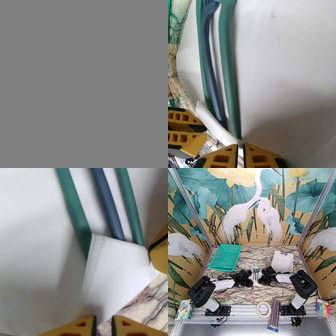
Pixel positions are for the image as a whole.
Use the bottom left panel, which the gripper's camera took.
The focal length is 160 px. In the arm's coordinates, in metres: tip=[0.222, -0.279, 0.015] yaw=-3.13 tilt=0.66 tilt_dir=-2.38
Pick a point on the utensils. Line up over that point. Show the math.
Utensils: at (67, 184)
Spot straight below the gripper: (90, 310)
Gap right in the image ~ -0.016 m
Gap up in the image ~ 0.078 m
Image right, in the arm's axes = (cos(yaw), sin(yaw)) = (cos(-3.13), sin(-3.13)) = (-1.000, -0.012)
Image up, in the arm's axes = (-sin(yaw), cos(yaw)) = (0.012, -1.000)
Move = gap right * image right + gap up * image up = -0.016 * (-1.000, -0.012) + 0.078 * (0.012, -1.000) = (0.017, -0.078) m
Target = tip + move = (0.222, -0.279) + (0.017, -0.078) = (0.239, -0.357) m
Length of the move = sqrt(0.017**2 + (-0.078)**2) = 0.080 m
Lined up already (within 0.02 m)? 0.080 >= 0.02, so no
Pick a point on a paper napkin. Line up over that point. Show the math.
Paper napkin: at (13, 220)
Spot straight below the gripper: (90, 310)
Gap right in the image ~ -0.044 m
Gap up in the image ~ 0.058 m
Image right, in the arm's axes = (cos(yaw), sin(yaw)) = (cos(-3.13), sin(-3.13)) = (-1.000, -0.012)
Image up, in the arm's axes = (-sin(yaw), cos(yaw)) = (0.012, -1.000)
Move = gap right * image right + gap up * image up = -0.044 * (-1.000, -0.012) + 0.058 * (0.012, -1.000) = (0.045, -0.057) m
Target = tip + move = (0.222, -0.279) + (0.045, -0.057) = (0.267, -0.336) m
Length of the move = sqrt(0.045**2 + (-0.057)**2) = 0.073 m
Lined up already (within 0.02 m)? 0.073 >= 0.02, so no
